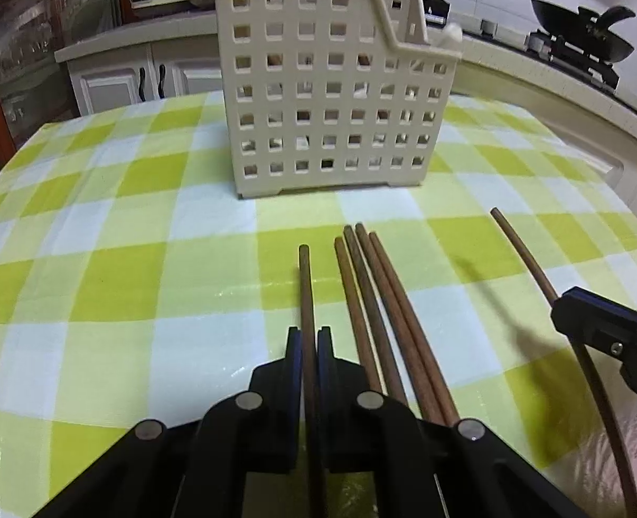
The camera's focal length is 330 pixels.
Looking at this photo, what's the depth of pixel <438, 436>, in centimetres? Approximately 7.1cm.
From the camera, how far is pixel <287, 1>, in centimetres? Approximately 12.7cm.
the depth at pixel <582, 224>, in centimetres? Approximately 23.4cm.
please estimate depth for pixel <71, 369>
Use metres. Approximately 0.125m.
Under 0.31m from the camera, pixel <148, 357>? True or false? True.
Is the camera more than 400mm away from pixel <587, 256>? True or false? False.
